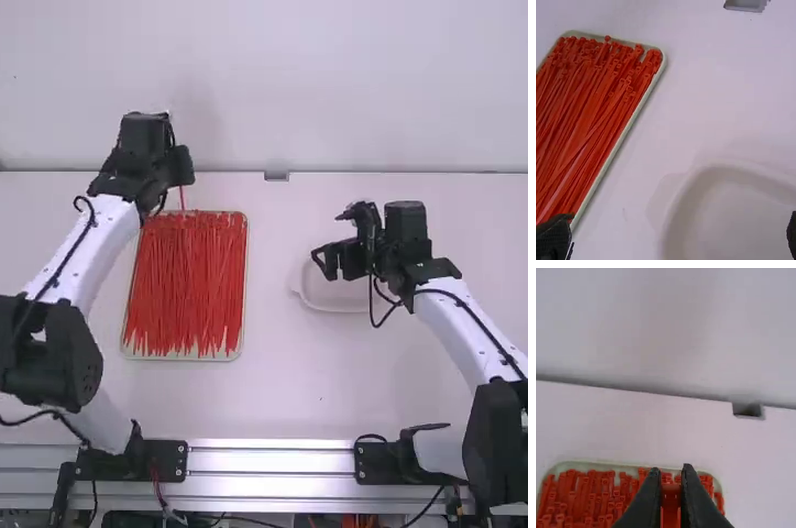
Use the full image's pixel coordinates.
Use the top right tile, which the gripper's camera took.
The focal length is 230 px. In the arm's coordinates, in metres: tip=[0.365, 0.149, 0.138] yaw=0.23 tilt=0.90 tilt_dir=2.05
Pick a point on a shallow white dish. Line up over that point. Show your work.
Shallow white dish: at (742, 220)
Going straight down, the gripper lands at: (729, 233)
Offset right in the picture ≈ 0.014 m
Offset up in the picture ≈ 0.013 m
Picture right, in the arm's axes = (cos(yaw), sin(yaw)) = (cos(0.23), sin(0.23)) = (0.974, 0.228)
Picture up, in the arm's axes = (-sin(yaw), cos(yaw)) = (-0.228, 0.974)
Move = offset right * picture right + offset up * picture up = 0.014 * (0.974, 0.228) + 0.013 * (-0.228, 0.974) = (0.011, 0.016) m
Target = tip + move = (0.365, 0.149) + (0.011, 0.016) = (0.376, 0.165) m
Length of the move = sqrt(0.011^2 + 0.016^2) = 0.019 m
Lined up before moving (within 0.02 m)? 0.019 < 0.02, so yes
